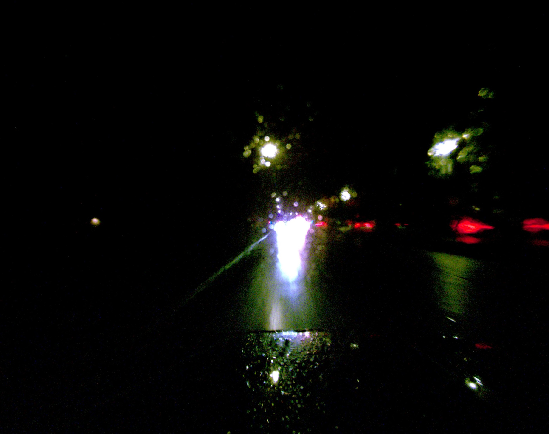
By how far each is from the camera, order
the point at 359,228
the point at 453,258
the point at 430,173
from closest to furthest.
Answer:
the point at 453,258 → the point at 359,228 → the point at 430,173

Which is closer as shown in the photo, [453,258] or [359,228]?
[453,258]

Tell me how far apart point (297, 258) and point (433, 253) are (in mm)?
6212

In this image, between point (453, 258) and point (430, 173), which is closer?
point (453, 258)

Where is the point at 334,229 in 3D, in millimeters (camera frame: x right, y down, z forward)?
(9157, 1943, 31137)

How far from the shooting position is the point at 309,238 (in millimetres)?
20753

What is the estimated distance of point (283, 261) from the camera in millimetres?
9052

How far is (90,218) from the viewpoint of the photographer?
109 feet

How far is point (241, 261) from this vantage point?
962 cm

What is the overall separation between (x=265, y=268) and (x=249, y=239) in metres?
13.7

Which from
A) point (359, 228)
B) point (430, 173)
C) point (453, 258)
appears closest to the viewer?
point (453, 258)

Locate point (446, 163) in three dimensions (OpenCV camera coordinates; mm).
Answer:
(30485, -9489, 36185)

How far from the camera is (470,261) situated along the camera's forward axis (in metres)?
7.34

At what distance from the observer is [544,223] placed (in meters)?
6.18

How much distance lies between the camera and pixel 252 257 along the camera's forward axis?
34.2 feet

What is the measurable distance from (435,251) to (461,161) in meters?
34.9

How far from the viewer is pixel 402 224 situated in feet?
105

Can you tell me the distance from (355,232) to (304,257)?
51.8 feet

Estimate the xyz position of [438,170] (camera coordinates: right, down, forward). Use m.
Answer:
(30.53, -8.58, 37.99)

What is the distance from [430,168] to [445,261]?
42.4m

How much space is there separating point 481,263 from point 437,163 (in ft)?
134

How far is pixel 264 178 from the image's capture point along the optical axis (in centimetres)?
2244
